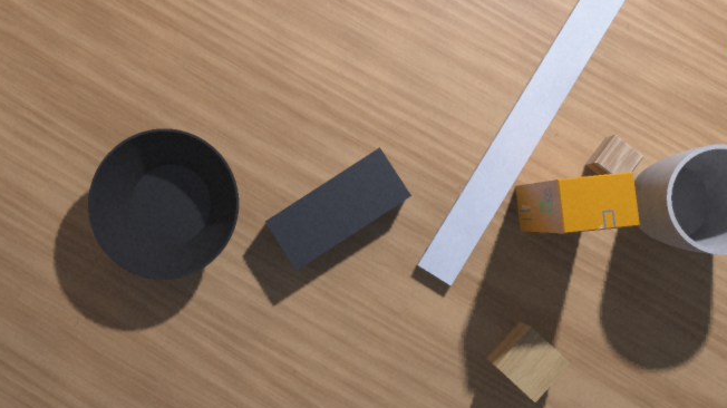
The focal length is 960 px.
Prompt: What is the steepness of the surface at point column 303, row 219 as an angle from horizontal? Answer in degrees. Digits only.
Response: 0

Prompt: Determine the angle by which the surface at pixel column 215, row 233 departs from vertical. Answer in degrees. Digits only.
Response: 31

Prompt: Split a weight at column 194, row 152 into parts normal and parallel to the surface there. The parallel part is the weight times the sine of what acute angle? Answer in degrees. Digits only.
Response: 59

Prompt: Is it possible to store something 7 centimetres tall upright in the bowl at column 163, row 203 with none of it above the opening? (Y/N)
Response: N

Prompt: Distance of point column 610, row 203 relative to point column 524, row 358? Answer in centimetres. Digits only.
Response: 15

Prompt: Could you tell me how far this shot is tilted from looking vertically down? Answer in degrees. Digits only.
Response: 4

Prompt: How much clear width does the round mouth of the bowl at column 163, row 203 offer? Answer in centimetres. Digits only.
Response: 11

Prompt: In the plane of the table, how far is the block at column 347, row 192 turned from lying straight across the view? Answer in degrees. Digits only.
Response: 33

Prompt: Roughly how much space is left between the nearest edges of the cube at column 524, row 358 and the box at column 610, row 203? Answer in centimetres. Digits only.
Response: 7

